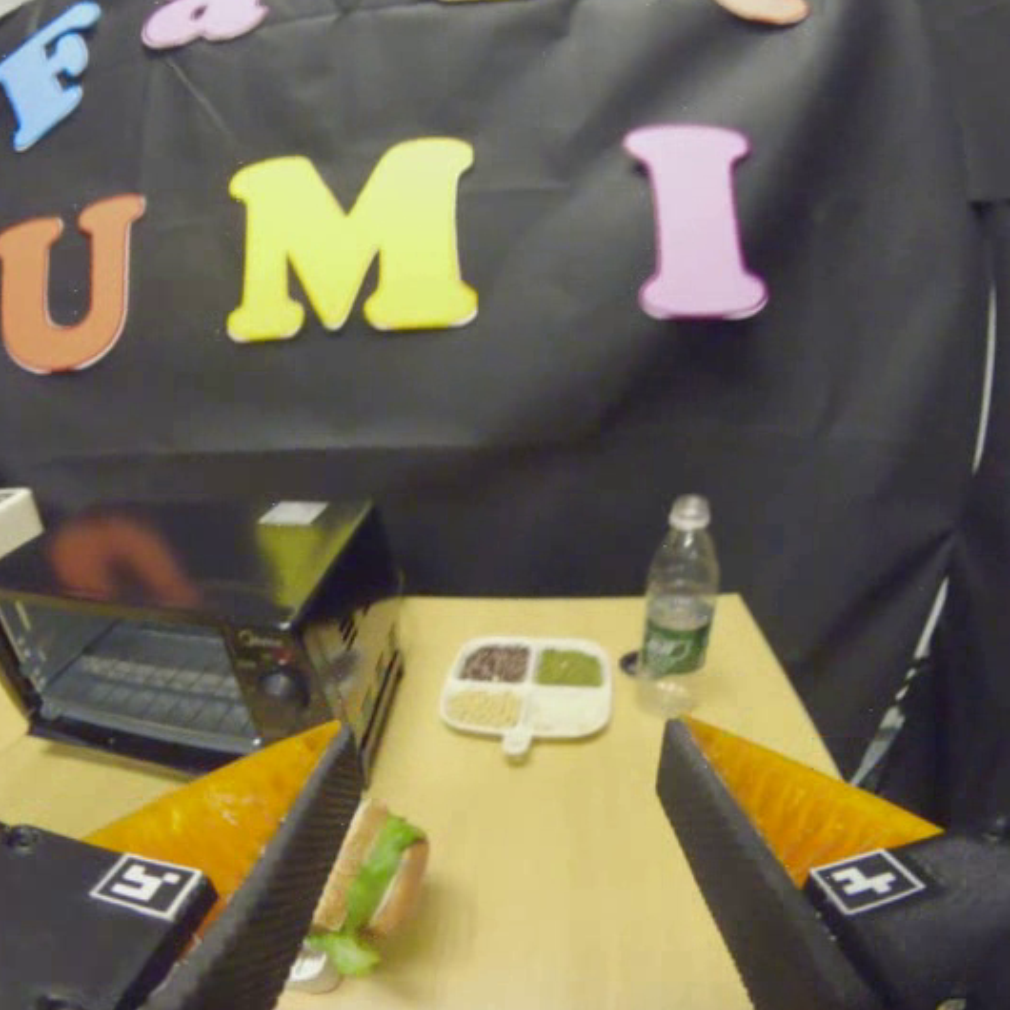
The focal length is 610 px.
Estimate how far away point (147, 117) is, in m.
0.669
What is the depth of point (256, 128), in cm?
68.8
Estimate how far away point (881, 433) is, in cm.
72.1
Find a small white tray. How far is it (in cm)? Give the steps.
Location: (517, 709)
Edges: (441, 692), (611, 702)
Size in pixels = √((611 - 441)² + (702 - 692)²) = 170 px
True size ≈ 15.9 cm
Depth = focal length · true size / size in pixels = 610 · 15.9 / 170 = 57.1 cm
